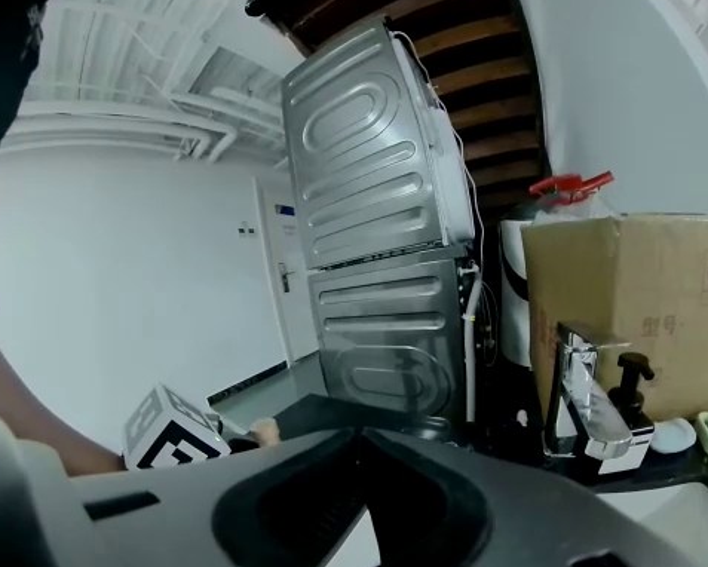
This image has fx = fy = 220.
> Could you figure out which of the surface at column 218, row 281 and the surface at column 566, row 318 is farther away?
That would be the surface at column 218, row 281.
> Where along the depth axis is the surface at column 180, row 279, counting from the camera? Report lengths in m.
Somewhere near 1.57 m.
> How far does the surface at column 566, row 318 sit from the surface at column 180, row 279? Report lengths in m.
Close to 2.17 m.
> Which is the closer of the two, the surface at column 355, row 287 or the surface at column 241, row 256?
I'd say the surface at column 355, row 287.
